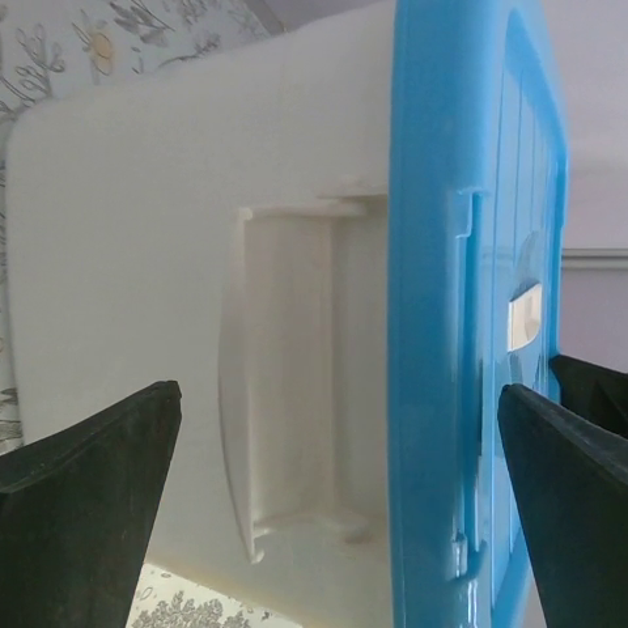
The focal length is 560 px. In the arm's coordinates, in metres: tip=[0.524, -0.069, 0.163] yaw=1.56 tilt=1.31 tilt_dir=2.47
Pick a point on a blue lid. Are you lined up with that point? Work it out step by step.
Blue lid: pixel (478, 124)
Spot straight below the gripper: (339, 390)
Offset right in the image: about -0.016 m (measured parallel to the ground, though from here the point appears right of the landing spot)
Offset up in the image: about 0.061 m
Image right, in the arm's axes = (cos(yaw), sin(yaw)) = (cos(1.56), sin(1.56)) = (0.011, 1.000)
Image up, in the arm's axes = (-sin(yaw), cos(yaw)) = (-1.000, 0.011)
Move = offset right * image right + offset up * image up = -0.016 * (0.011, 1.000) + 0.061 * (-1.000, 0.011) = (-0.061, -0.015) m
Target = tip + move = (0.524, -0.069) + (-0.061, -0.015) = (0.463, -0.084) m
Length of the move = sqrt((-0.061)^2 + (-0.015)^2) = 0.063 m
Lined up (within 0.02 m)? 0.063 >= 0.02, so no
